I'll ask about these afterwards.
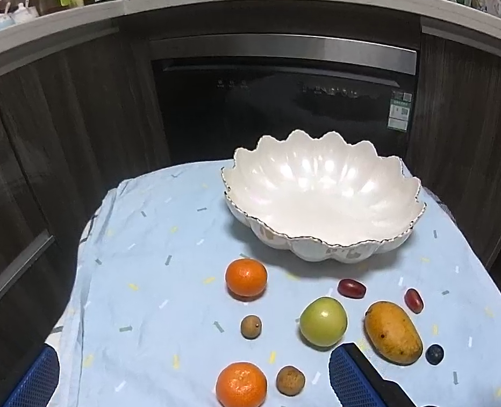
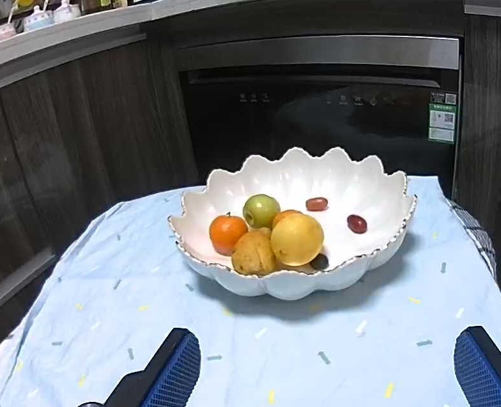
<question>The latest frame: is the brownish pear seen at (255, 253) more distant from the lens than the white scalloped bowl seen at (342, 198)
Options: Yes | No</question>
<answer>No</answer>
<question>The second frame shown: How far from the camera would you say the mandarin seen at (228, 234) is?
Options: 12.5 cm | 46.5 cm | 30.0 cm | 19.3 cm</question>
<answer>46.5 cm</answer>
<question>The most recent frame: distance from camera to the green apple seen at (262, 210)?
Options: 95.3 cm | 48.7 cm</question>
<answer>48.7 cm</answer>
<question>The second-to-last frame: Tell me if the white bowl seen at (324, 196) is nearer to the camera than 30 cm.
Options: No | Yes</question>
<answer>No</answer>
